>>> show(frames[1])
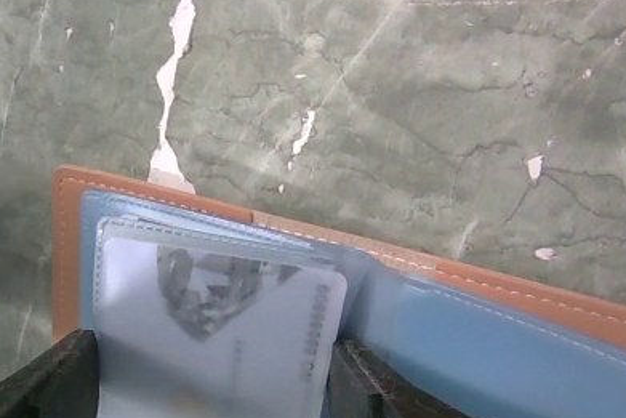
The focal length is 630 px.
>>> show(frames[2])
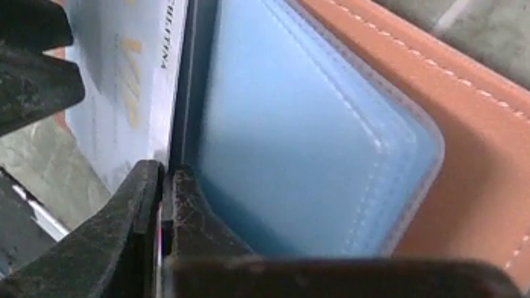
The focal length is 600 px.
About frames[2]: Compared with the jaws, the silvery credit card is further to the left in the image.
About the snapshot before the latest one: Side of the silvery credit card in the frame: left.
